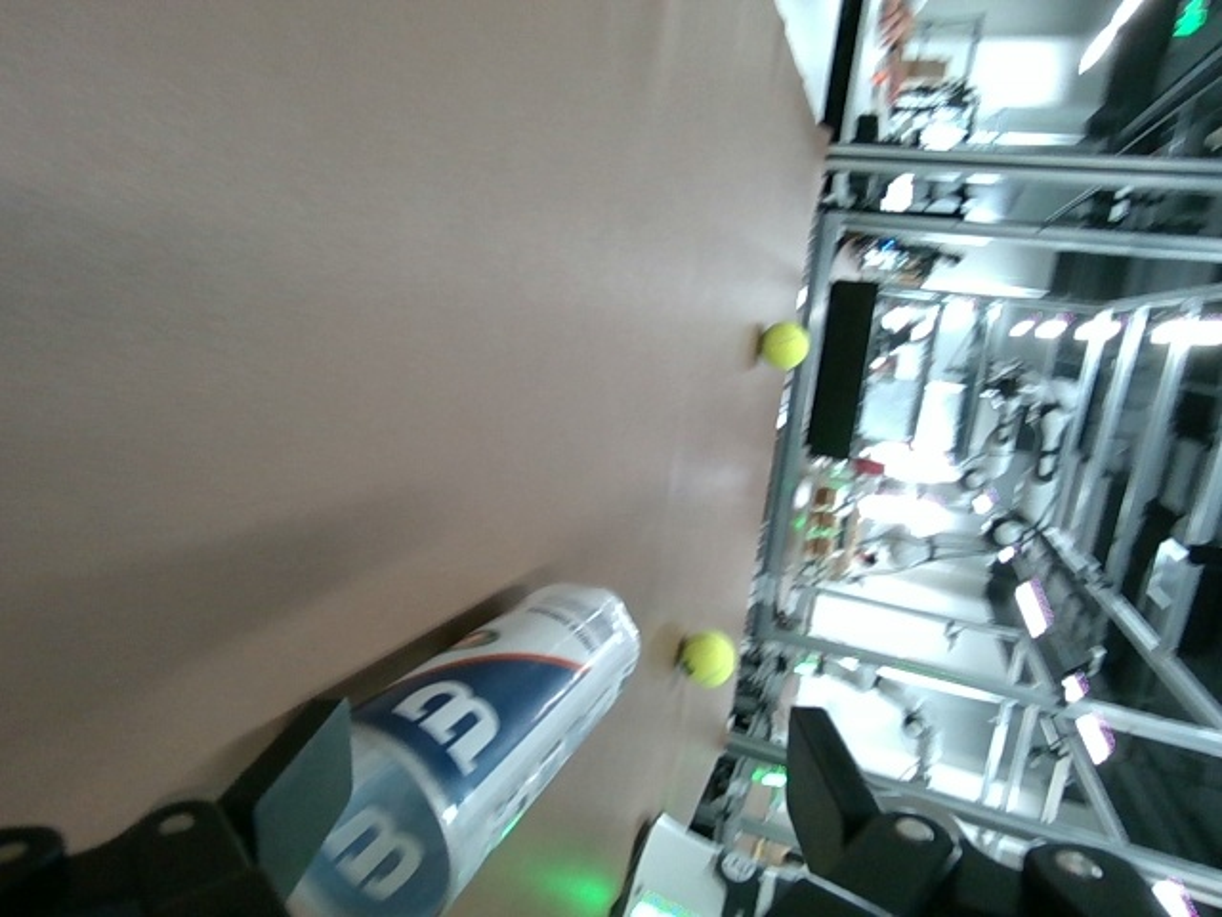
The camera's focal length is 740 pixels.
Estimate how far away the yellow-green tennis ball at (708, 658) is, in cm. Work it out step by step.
Real span ≈ 6.8 cm
Opposite edges: (708, 631), (708, 686)
Apparent span = 686 − 631 = 55 px
Depth = focal length × real span / apparent span = 740 × 6.8 / 55 = 91.5 cm
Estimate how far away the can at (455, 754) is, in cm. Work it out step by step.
Real span ≈ 7.3 cm
Opposite edges: (380, 693), (523, 810)
Apparent span = √((523 − 380)² + (810 − 693)²) = 185 px
Depth = focal length × real span / apparent span = 740 × 7.3 / 185 = 29.2 cm
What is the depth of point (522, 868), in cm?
51.6
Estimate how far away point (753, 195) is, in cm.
84.8
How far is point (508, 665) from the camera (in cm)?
31.6
